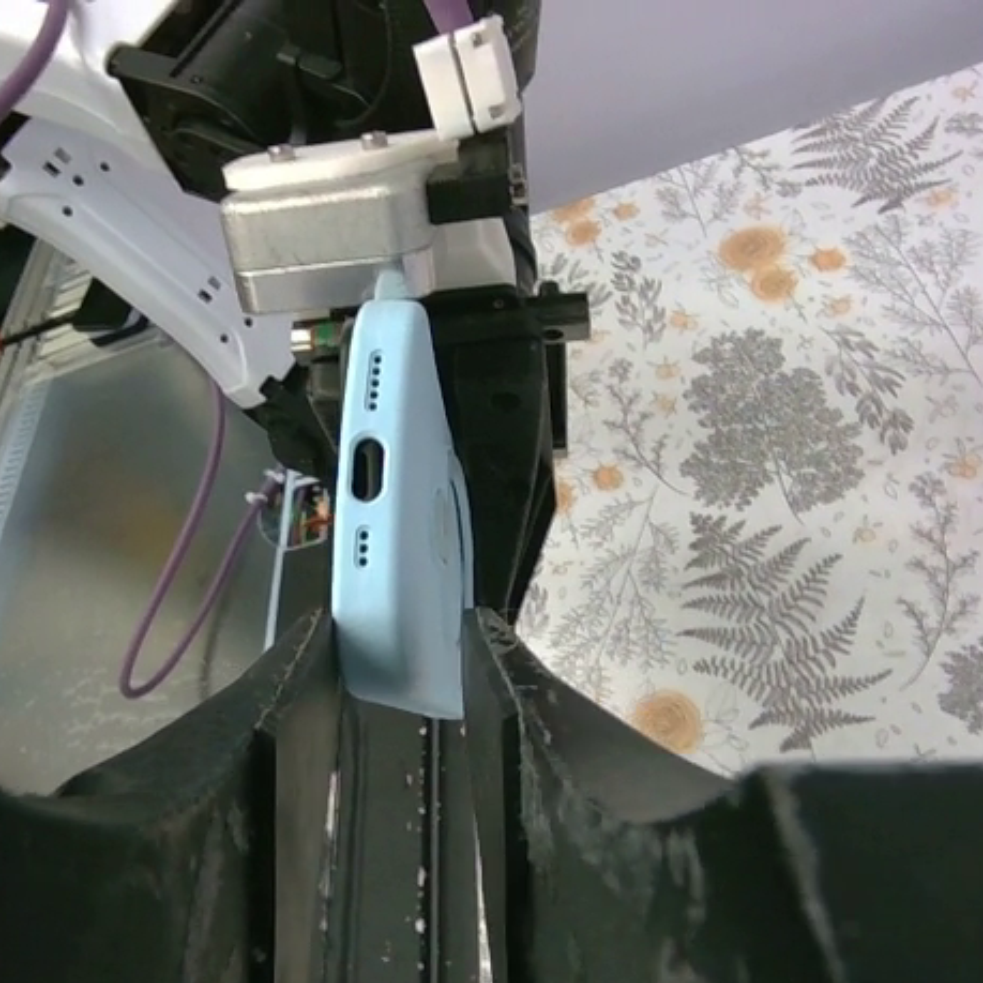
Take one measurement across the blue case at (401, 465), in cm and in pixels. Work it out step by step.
Actual span ≈ 7.9 cm
Opposite edges: (401, 300), (401, 707)
Apparent span = 707 - 300 = 407 px
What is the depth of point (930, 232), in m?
0.559
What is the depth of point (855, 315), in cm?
55.1
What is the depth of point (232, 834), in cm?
6.1
